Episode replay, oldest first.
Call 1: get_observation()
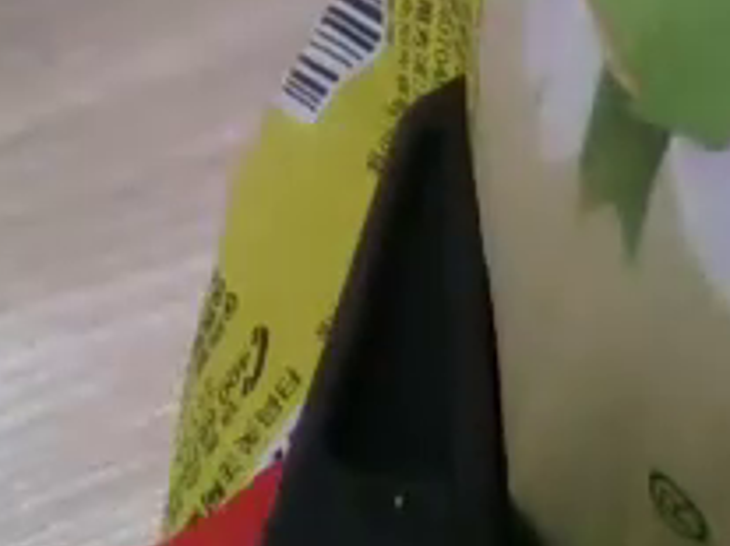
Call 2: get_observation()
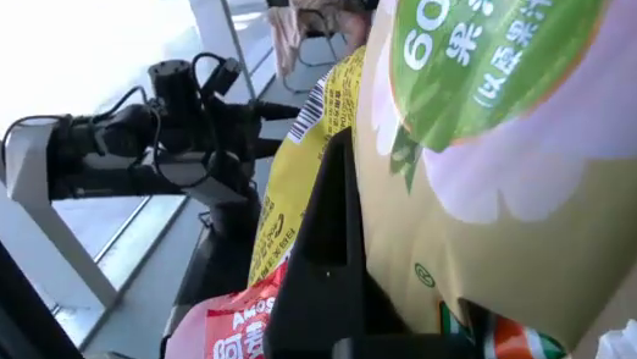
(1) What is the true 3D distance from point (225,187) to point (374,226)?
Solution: My estimate is 0.694 m.
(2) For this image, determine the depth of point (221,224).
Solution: It's 0.844 m away.
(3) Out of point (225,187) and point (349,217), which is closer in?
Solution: Point (349,217) is the nearer one.
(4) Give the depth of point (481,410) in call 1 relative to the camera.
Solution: Roughly 0.078 m.
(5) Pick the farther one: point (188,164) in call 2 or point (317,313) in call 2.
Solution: The farther one is point (188,164) in call 2.
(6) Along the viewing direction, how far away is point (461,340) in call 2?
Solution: It's about 0.060 m away.
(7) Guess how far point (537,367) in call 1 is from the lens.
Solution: Point (537,367) in call 1 sits about 0.076 m away.
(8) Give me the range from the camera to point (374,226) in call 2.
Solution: I'd estimate 0.076 m.
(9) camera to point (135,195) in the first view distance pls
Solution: Its depth is about 0.267 m.
